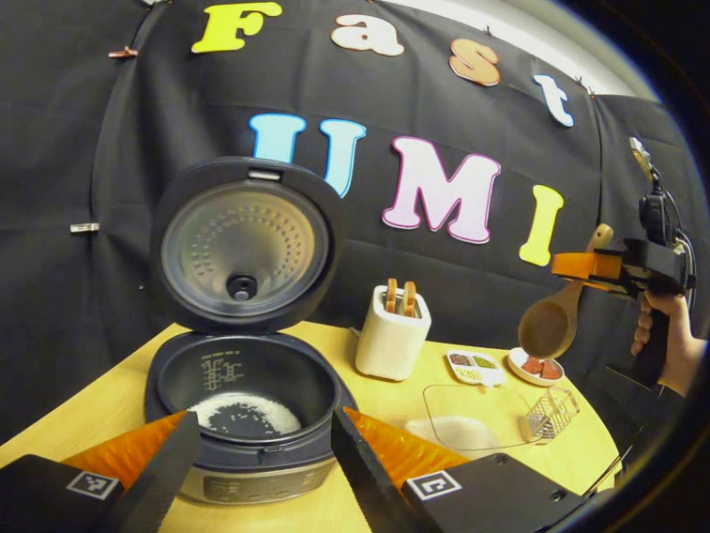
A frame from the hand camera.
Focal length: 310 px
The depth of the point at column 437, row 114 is 0.81 metres.
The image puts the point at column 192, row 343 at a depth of 0.33 metres.
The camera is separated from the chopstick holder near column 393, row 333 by 0.58 metres.
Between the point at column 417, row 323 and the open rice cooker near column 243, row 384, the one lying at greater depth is the point at column 417, row 323.
